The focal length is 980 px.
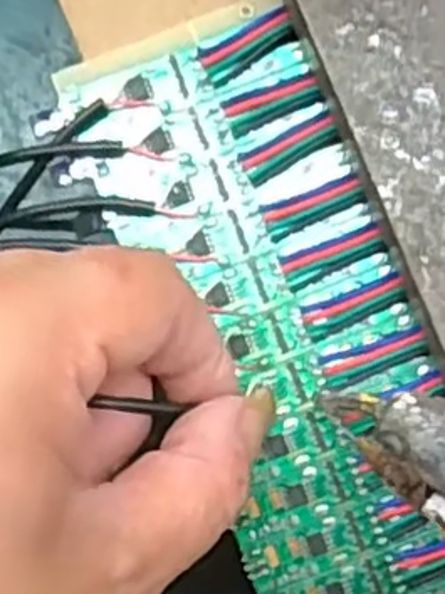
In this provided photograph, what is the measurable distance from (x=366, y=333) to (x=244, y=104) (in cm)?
5.8

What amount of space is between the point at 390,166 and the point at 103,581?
0.333 ft

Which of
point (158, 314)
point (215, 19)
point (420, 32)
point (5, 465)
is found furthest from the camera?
point (215, 19)

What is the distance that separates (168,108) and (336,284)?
5.4cm

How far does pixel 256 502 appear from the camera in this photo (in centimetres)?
21.8

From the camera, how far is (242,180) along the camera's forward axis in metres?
0.226

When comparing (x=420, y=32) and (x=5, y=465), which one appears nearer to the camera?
(x=5, y=465)

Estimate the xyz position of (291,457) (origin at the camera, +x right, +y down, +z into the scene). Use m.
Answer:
(0.015, 0.036, 0.219)

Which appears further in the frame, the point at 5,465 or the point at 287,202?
the point at 287,202

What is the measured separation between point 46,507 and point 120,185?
9.1 cm

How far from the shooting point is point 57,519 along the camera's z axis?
0.160 meters

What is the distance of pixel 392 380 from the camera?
0.219m

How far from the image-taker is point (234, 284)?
0.223m

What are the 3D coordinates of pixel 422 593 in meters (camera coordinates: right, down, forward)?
(0.045, 0.067, 0.214)

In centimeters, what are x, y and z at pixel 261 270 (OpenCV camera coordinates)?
(0.9, -0.6, 22.4)

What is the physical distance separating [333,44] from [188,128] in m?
0.038

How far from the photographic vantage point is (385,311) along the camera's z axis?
0.221 m

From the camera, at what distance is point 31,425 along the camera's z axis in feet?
0.502

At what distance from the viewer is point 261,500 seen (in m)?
0.218

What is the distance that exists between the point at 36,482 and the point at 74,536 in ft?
0.048

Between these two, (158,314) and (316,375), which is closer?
(158,314)

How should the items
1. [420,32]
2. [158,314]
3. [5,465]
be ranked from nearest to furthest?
[5,465], [158,314], [420,32]

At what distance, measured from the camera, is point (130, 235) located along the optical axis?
22.5cm
